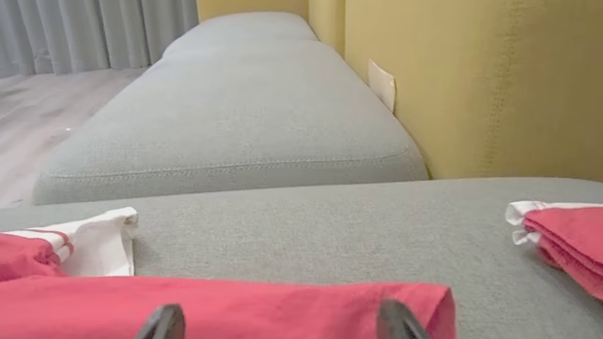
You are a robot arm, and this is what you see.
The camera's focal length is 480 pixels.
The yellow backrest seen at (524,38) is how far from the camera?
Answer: 0.551 metres
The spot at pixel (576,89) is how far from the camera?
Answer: 0.556 metres
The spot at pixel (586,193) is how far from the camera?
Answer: 0.451 metres
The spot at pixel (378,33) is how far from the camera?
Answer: 1.102 metres
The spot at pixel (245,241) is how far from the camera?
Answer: 0.334 metres
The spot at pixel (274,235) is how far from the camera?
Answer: 0.343 metres
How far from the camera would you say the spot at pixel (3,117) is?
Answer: 2.464 metres
